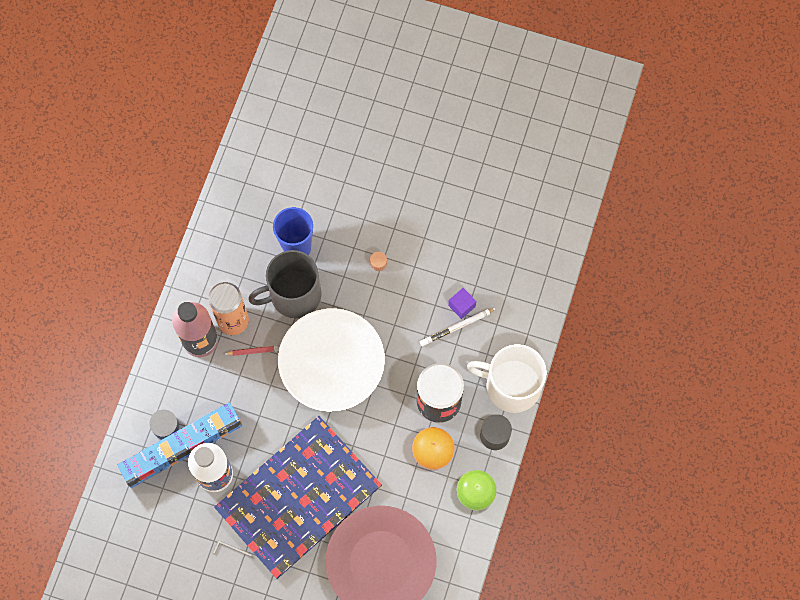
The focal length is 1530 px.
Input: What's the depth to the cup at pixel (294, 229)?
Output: I'd estimate 2.60 m.
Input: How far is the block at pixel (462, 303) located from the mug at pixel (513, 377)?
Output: About 0.15 m, straight-line.
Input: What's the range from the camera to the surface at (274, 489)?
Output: Approximately 2.48 m.
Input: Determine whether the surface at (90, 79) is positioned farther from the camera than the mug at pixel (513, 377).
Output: yep
